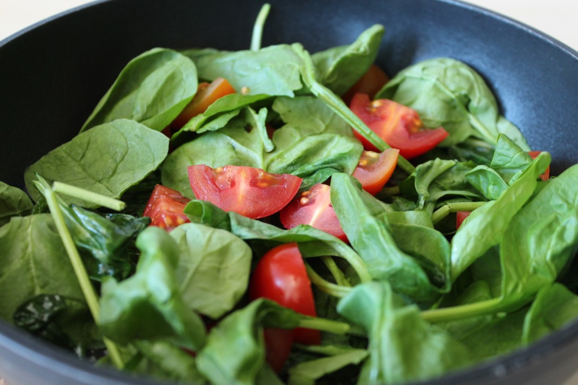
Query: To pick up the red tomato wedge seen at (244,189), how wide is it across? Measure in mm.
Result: Maybe 18 millimeters.
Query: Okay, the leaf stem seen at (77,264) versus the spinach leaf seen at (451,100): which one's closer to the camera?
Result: I'd say the leaf stem.
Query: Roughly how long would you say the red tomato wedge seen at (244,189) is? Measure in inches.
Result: Around 1.6 inches, longest side.
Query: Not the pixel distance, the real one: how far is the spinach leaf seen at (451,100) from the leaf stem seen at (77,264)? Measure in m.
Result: I'd say 0.194 meters.
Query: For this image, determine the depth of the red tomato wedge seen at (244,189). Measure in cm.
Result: I'd say 32.6 centimeters.
